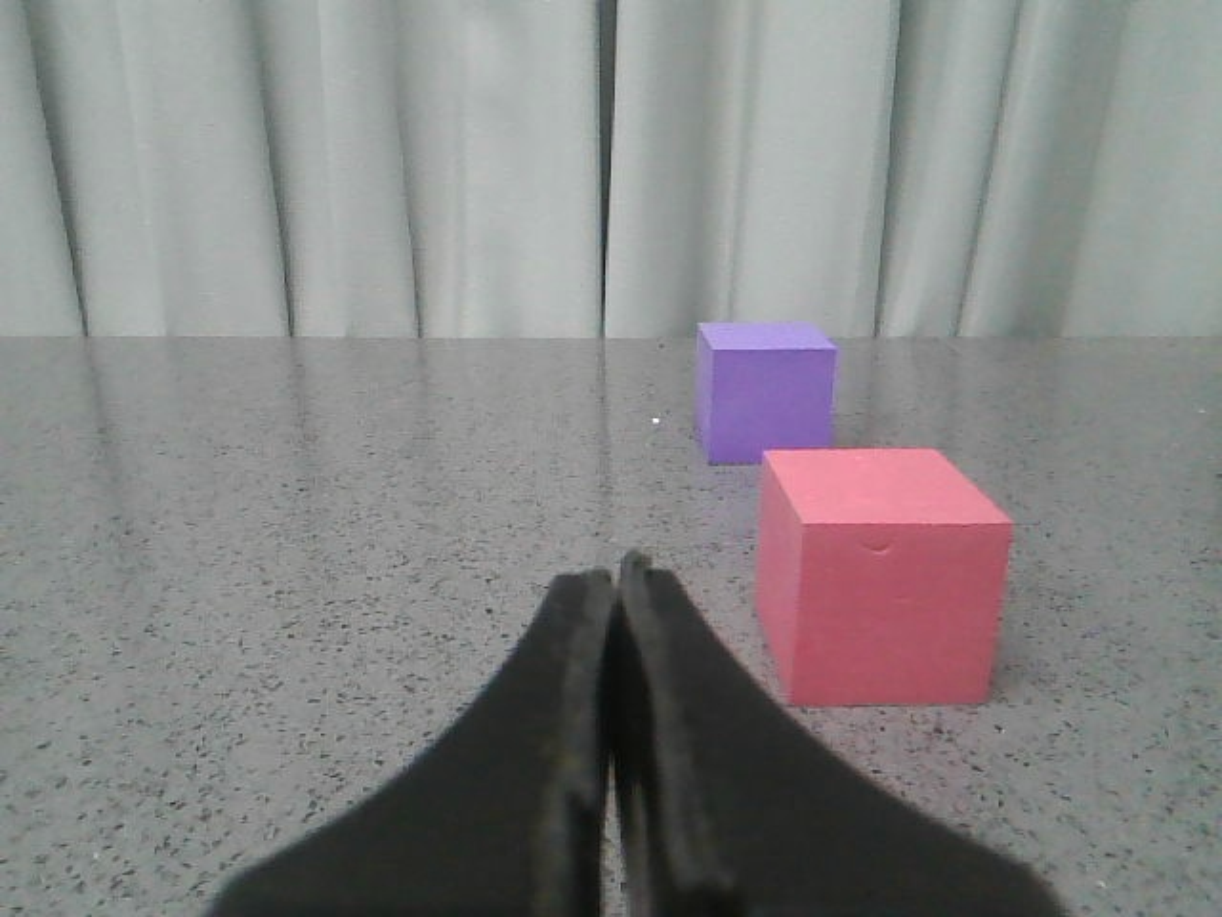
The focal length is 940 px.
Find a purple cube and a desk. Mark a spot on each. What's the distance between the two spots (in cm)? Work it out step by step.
Purple cube: pixel (764, 386), depth ≈ 46.2 cm
Desk: pixel (289, 572), depth ≈ 36.5 cm
Offset across the image ≈ 21.3 cm
Depth offset = 46.2 - 36.5 = 9.7 cm
Total distance = √(offset across the image² + depth offset²) = √(21.3² + 9.7²) = 23.4 cm
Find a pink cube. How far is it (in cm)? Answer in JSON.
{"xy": [881, 572], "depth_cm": 27.4}
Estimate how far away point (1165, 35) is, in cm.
66.8
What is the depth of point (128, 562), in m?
0.371
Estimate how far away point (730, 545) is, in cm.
39.0
